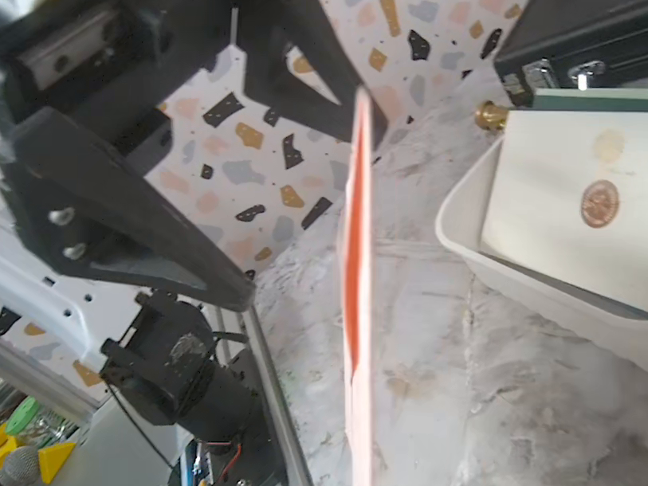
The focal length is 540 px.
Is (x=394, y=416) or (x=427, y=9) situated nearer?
(x=394, y=416)

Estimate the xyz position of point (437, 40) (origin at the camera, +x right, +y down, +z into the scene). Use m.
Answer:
(0.169, -0.270, 0.793)

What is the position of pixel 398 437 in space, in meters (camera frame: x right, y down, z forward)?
(0.058, 0.138, 0.389)

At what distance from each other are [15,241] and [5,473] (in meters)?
0.494

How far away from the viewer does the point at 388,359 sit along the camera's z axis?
0.457 meters

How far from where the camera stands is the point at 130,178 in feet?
0.562

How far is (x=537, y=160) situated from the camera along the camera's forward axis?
401mm

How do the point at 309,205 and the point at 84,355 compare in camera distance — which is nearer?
the point at 84,355

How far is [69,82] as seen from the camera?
0.190 m

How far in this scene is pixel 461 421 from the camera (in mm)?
361

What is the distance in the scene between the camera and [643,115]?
0.328 metres

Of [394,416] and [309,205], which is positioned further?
[309,205]

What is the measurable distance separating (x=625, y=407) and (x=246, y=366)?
39.8 centimetres

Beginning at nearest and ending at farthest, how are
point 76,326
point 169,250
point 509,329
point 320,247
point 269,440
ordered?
point 169,250
point 509,329
point 76,326
point 269,440
point 320,247

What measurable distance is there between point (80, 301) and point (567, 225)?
0.377 metres

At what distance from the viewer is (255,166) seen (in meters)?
0.787

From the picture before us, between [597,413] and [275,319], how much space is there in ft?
1.343

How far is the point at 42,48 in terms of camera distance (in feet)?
0.587

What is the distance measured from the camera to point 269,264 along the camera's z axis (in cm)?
76.0

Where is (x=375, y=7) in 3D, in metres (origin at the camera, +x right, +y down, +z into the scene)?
(0.074, -0.297, 0.762)

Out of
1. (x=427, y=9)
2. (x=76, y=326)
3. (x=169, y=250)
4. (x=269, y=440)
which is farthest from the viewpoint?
(x=427, y=9)

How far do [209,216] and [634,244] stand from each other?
59.3cm

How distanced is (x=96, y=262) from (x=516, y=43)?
49.5cm
